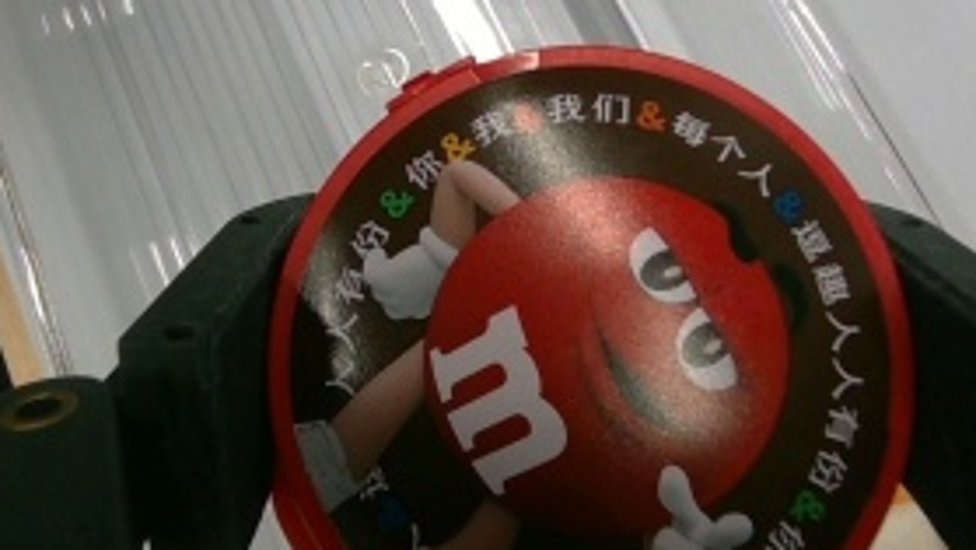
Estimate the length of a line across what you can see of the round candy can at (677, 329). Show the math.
Actual span ≈ 6.0 cm
Opposite edges: (274, 329), (904, 329)
Span in pixels = 904 - 274 = 630 px
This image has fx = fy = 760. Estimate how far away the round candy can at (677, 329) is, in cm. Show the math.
Depth = focal length · actual span / span in pixels = 760 · 6.0 / 630 = 7.2 cm
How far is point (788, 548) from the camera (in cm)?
7.0
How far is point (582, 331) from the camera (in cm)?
7.1
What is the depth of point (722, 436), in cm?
7.1
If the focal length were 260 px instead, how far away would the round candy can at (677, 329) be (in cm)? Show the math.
Depth = focal length · actual span / span in pixels = 260 · 6.0 / 630 = 2.5 cm
